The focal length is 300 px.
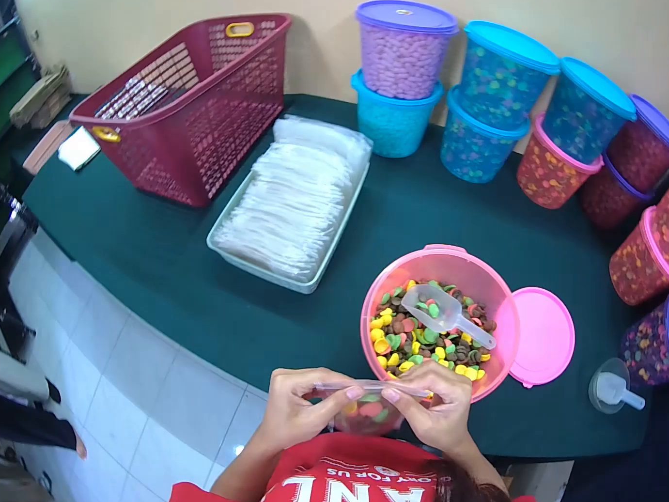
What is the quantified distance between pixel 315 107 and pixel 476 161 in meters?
0.51

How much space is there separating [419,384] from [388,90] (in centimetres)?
55.9

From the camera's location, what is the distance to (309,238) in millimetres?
500

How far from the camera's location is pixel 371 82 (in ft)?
1.84

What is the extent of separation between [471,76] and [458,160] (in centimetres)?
21.7

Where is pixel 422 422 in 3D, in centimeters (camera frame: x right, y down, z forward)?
(7.5, 15.2, 22.2)

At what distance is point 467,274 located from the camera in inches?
17.76

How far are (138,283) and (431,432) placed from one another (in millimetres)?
647

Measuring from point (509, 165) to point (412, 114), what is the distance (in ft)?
1.14

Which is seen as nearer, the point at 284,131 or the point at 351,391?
the point at 351,391

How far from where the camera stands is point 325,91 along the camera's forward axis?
2.764 feet

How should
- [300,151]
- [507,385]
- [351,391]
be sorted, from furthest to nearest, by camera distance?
[300,151], [507,385], [351,391]

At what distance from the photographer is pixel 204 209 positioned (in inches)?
26.06

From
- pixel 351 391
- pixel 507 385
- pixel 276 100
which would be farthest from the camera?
pixel 276 100

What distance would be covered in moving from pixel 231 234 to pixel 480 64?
571mm

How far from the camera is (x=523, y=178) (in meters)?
0.65

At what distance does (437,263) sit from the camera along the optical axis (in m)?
0.47

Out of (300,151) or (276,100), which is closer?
(300,151)

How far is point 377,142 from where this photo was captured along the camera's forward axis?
703 millimetres

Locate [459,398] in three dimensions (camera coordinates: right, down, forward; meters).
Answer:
(0.107, 0.132, 0.221)

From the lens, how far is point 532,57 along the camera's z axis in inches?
14.99

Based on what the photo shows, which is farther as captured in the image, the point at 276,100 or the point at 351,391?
the point at 276,100

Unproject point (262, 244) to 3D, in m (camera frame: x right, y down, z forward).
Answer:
(-0.122, -0.010, 0.493)
